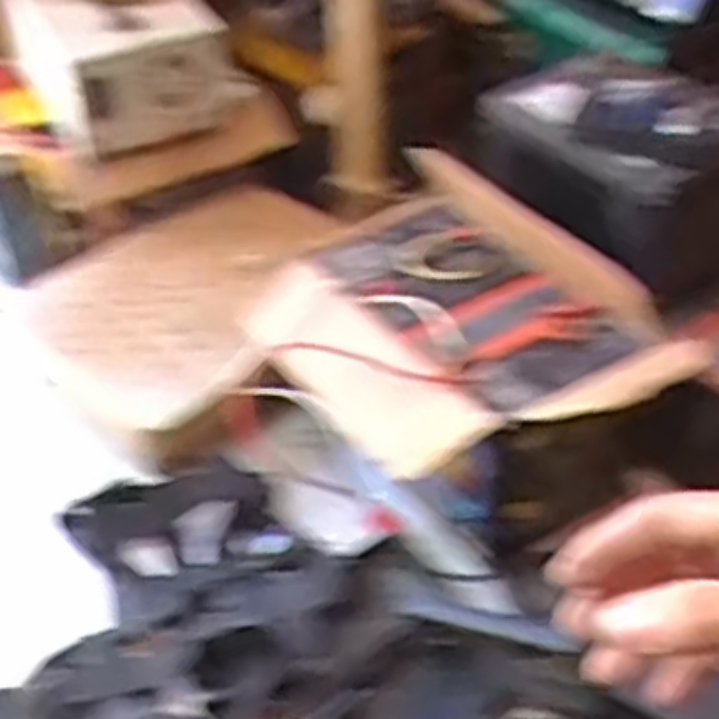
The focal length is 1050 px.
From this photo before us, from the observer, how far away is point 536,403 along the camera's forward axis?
913mm

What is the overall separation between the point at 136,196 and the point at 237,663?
636 mm

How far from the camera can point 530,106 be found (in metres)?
0.99

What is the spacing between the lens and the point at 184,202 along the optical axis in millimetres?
1314

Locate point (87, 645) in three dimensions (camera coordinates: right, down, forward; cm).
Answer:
(-24.3, 25.6, 91.4)

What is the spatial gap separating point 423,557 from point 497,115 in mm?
443

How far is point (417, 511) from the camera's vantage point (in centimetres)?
104.5

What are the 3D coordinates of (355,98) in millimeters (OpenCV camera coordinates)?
(-5, -299, 1214)

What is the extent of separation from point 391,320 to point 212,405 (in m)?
0.21

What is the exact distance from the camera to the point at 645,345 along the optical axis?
0.97 meters

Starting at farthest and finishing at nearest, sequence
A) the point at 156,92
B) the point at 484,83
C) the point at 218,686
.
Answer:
1. the point at 484,83
2. the point at 156,92
3. the point at 218,686

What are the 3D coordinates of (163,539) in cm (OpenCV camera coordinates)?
(-19.6, 18.0, 102.9)

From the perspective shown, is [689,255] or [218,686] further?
[689,255]

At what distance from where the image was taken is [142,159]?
1.26 m

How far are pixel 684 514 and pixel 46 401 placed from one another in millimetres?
841

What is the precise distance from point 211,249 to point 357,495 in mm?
373

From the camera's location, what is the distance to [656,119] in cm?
91.6

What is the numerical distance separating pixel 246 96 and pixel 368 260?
1.035 feet

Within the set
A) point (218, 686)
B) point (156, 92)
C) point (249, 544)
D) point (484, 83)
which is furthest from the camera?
point (484, 83)

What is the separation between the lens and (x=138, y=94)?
1.20m

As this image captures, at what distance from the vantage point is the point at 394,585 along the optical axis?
3.263 feet

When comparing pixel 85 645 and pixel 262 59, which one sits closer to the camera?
pixel 85 645

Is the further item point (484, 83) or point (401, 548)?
point (484, 83)
